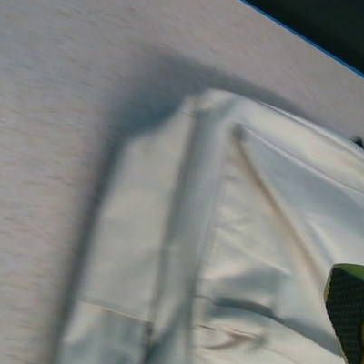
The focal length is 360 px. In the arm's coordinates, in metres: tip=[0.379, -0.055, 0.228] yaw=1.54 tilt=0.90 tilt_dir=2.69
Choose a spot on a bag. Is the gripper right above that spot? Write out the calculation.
Bag: at (263, 234)
Going straight down, the gripper lands at: (23, 272)
Error right in the picture ~ 0.164 m
Error up in the picture ~ 0.030 m
Picture right, in the arm's axes = (cos(yaw), sin(yaw)) = (cos(1.54), sin(1.54)) = (0.031, 1.000)
Picture up, in the arm's axes = (-sin(yaw), cos(yaw)) = (-1.000, 0.031)
Move = error right * picture right + error up * picture up = 0.164 * (0.031, 1.000) + 0.030 * (-1.000, 0.031) = (-0.025, 0.165) m
Goal = tip + move = (0.379, -0.055) + (-0.025, 0.165) = (0.354, 0.110) m
Distance to move = sqrt((-0.025)**2 + 0.165**2) = 0.167 m
Lined up (within 0.02 m)? 0.167 >= 0.02, so no
